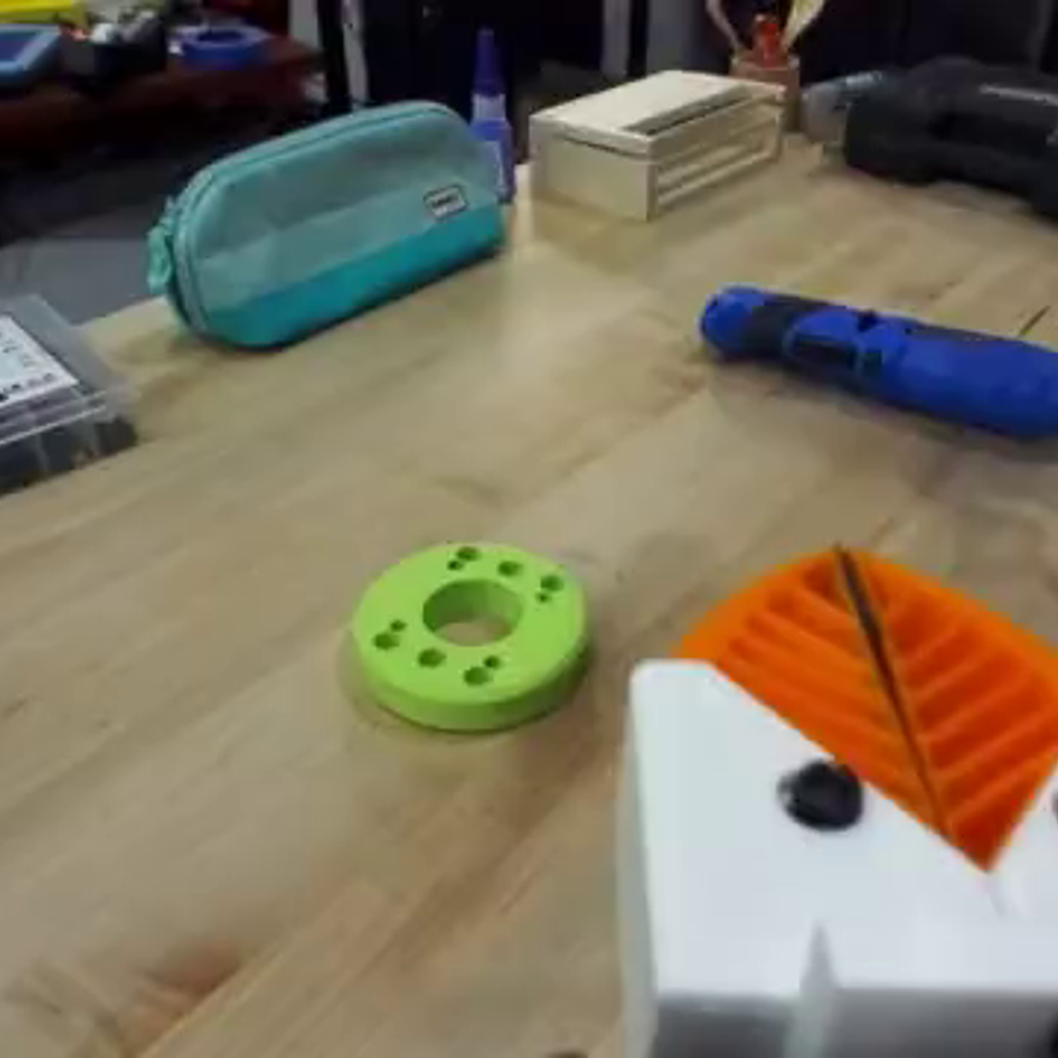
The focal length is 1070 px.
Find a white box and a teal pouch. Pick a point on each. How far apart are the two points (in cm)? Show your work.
White box: pixel (656, 133), depth ≈ 76.1 cm
Teal pouch: pixel (321, 218), depth ≈ 62.1 cm
Offset in the image plane ≈ 22.9 cm
Depth offset = 76.1 - 62.1 = 14.0 cm
Distance = √(offset in the image plane² + depth offset²) = √(22.9² + 14.0²) = 26.8 cm
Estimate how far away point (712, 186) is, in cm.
83.3
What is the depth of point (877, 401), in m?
0.575
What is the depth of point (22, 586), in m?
0.444
